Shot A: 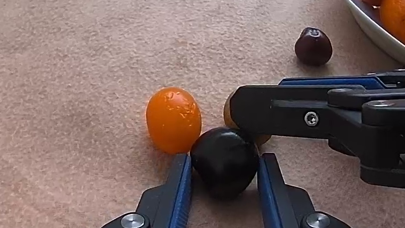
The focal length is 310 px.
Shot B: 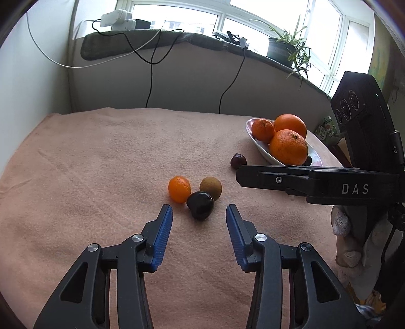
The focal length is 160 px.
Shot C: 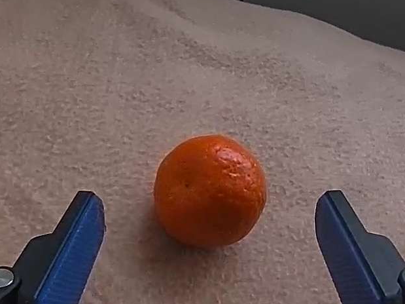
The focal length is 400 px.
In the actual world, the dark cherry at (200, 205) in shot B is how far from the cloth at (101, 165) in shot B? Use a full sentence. As the crow flies, the dark cherry at (200, 205) in shot B to the cloth at (101, 165) in shot B is 13.9 centimetres.
